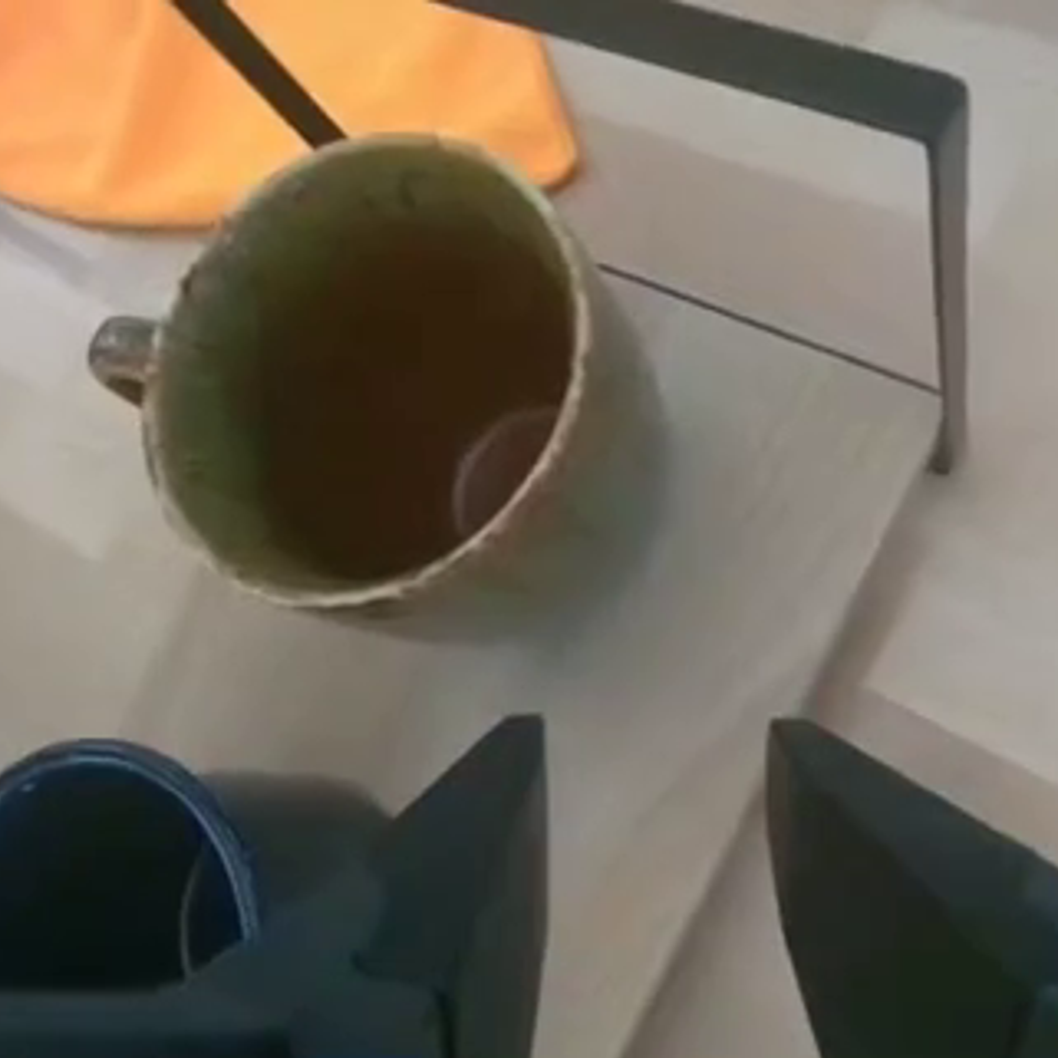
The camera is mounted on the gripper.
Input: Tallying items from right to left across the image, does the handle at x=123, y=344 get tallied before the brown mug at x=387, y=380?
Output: no
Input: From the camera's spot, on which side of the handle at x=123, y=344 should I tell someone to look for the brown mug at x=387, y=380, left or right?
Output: right
